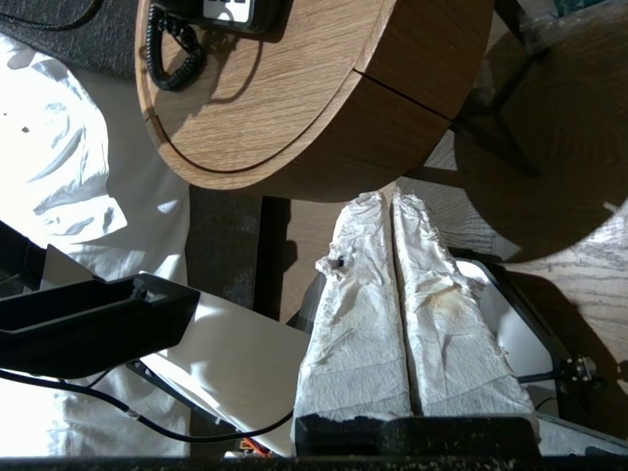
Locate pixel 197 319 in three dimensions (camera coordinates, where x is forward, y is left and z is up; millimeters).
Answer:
(347, 88, -64)

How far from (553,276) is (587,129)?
0.273 meters

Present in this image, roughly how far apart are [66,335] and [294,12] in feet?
0.977

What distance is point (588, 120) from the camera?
2.410ft

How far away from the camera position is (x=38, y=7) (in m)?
0.720

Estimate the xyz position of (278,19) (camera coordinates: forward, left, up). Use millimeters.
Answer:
(384, 30, 189)

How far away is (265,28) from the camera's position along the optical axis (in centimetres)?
38.4

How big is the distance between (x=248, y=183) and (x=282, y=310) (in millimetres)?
856

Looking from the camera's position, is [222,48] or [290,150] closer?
[290,150]

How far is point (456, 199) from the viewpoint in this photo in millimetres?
918

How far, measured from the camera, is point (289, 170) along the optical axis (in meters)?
0.387

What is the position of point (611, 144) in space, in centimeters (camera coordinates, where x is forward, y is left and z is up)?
(71.0, -51.4, 15.8)

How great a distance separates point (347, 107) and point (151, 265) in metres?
0.688

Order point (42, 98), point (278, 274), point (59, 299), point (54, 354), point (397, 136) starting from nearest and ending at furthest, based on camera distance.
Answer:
point (54, 354) → point (59, 299) → point (397, 136) → point (42, 98) → point (278, 274)

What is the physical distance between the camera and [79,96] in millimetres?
769

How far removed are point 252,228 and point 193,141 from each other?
0.621 m

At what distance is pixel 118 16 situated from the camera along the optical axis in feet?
2.637

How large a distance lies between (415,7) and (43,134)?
698 mm

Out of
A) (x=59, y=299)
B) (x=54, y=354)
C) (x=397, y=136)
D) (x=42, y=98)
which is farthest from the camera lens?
(x=42, y=98)

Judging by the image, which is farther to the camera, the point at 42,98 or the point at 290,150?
the point at 42,98

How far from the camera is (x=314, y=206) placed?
3.824 feet

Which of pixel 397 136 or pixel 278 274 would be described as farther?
pixel 278 274

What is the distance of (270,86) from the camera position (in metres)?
0.393
